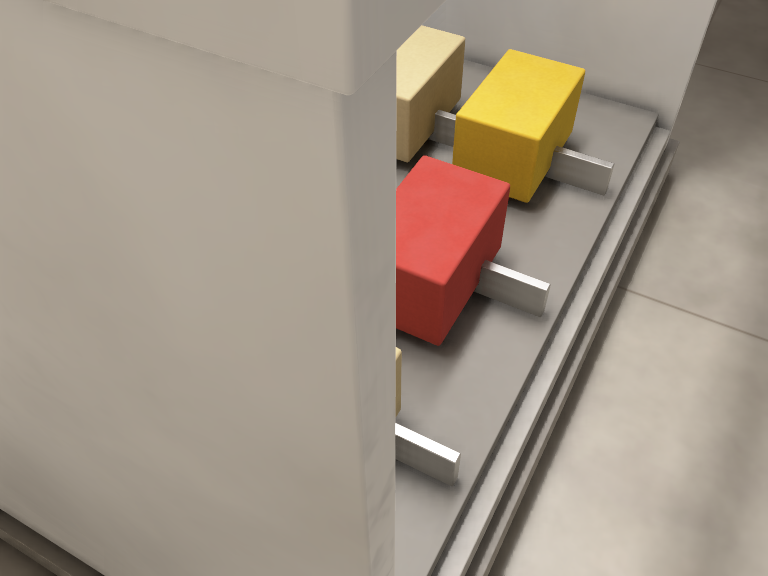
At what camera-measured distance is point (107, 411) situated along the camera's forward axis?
16.63 inches

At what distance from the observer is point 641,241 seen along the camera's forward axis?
4.552ft

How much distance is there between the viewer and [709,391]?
116.4 centimetres

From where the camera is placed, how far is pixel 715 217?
1.429 m

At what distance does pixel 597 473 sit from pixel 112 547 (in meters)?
0.677

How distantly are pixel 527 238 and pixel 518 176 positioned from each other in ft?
0.327

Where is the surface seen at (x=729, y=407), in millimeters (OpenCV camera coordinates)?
(541, 187, 1144)

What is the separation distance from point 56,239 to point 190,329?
66 mm

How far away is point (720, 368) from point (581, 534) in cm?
39.1

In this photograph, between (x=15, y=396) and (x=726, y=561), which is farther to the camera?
(x=726, y=561)

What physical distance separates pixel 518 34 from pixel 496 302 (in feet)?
2.043

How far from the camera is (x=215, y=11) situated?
153 mm

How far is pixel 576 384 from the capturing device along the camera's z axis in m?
1.176

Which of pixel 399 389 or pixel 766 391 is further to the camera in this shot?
pixel 766 391

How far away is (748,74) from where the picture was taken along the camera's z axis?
175.6 centimetres

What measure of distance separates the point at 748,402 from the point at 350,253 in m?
1.125

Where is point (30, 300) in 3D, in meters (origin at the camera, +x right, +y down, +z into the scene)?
(-0.174, 0.006, 0.359)

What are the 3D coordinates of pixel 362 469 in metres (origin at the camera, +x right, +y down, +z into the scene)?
(-0.009, 0.075, 0.302)

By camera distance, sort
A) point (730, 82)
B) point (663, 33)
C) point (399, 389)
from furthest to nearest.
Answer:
1. point (730, 82)
2. point (663, 33)
3. point (399, 389)

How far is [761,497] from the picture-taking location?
104.5 cm

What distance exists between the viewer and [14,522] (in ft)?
3.112

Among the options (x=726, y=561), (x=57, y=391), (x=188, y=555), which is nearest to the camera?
(x=57, y=391)

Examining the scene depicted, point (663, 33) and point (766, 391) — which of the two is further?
point (663, 33)
